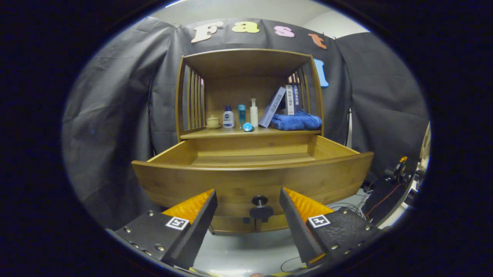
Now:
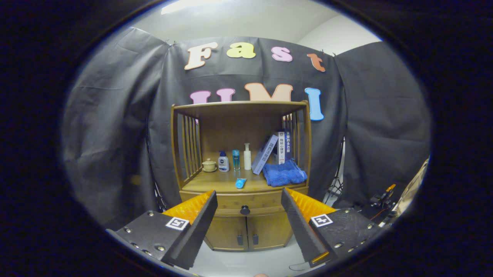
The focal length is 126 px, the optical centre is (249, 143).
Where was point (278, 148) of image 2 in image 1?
[287, 100]
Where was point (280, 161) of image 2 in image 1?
[289, 113]
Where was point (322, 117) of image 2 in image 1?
[327, 84]
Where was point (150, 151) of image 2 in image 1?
[151, 114]
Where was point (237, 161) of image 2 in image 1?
[243, 116]
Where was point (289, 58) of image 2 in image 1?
[292, 35]
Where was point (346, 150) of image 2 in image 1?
[353, 122]
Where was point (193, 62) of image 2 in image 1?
[200, 37]
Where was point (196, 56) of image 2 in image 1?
[202, 32]
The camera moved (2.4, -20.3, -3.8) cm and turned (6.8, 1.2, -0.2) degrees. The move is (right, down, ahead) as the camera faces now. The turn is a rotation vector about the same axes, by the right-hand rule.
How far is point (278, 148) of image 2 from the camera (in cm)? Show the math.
Same point in image 1: (287, 100)
Lens distortion: too large to triangulate
Depth by eye ≈ 65.6 cm
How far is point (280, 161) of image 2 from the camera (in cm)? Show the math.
Same point in image 1: (289, 113)
Lens distortion: too large to triangulate
Depth by eye ≈ 65.5 cm
